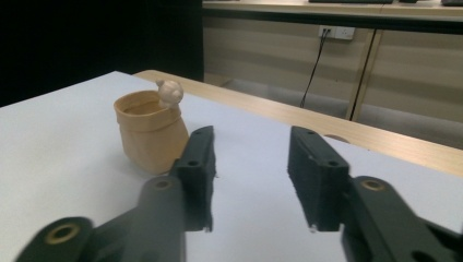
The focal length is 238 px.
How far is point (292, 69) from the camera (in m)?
1.482
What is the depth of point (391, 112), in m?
1.314
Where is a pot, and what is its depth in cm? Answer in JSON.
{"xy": [150, 133], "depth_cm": 25.3}
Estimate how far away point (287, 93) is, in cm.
157.6
